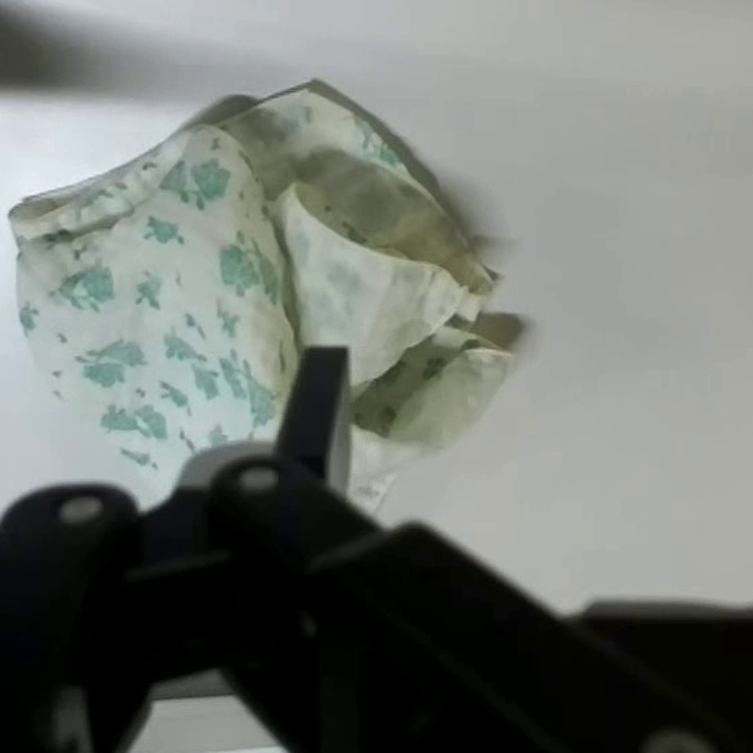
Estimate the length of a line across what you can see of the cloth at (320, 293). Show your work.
Physical size ≈ 16.4 cm
Endpoints: (71, 418), (465, 221)
Size in pixels = √((465 - 71)² + (418 - 221)²) = 441 px
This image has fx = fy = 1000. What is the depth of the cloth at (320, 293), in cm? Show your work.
Depth = focal length · physical size / size in pixels = 1000 · 16.4 / 441 = 37.2 cm
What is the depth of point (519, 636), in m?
0.084
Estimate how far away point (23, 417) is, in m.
0.397
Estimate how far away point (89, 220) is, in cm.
35.9
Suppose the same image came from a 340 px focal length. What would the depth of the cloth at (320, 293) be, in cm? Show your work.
Depth = focal length · physical size / size in pixels = 340 · 16.4 / 441 = 12.6 cm
